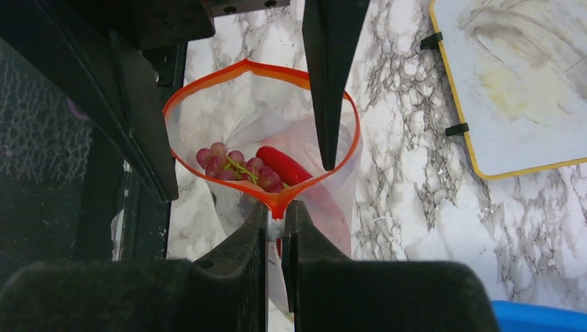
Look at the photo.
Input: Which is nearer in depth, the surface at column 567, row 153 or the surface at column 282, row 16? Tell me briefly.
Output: Looks like the surface at column 567, row 153.
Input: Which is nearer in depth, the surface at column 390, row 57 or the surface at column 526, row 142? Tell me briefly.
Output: Looks like the surface at column 526, row 142.
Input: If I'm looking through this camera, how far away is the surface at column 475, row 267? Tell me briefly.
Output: 42.7 cm.
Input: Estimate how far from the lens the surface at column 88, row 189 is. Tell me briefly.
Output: 42.5 cm.
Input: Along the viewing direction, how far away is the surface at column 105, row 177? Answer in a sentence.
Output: It's 42.8 cm away.
